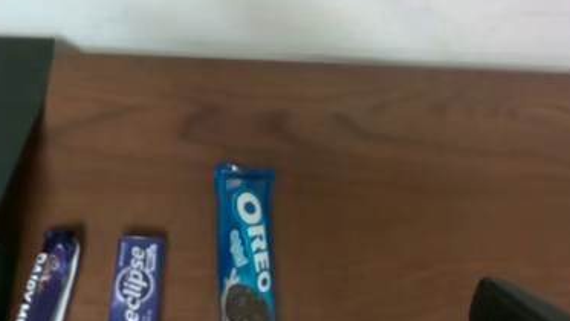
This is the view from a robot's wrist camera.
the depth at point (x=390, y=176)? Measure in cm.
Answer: The range from the camera to point (x=390, y=176) is 52.6 cm.
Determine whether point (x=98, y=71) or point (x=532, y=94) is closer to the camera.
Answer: Of the two, point (x=98, y=71) and point (x=532, y=94), the one nearest the camera is point (x=98, y=71).
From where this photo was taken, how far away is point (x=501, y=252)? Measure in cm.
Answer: The distance between the lens and point (x=501, y=252) is 51.5 cm.
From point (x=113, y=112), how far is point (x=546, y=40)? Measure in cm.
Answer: As the crow flies, point (x=113, y=112) to point (x=546, y=40) is 51.3 cm.
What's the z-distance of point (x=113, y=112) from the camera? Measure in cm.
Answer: From the lens, point (x=113, y=112) is about 49.1 cm away.
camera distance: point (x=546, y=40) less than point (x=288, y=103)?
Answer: no
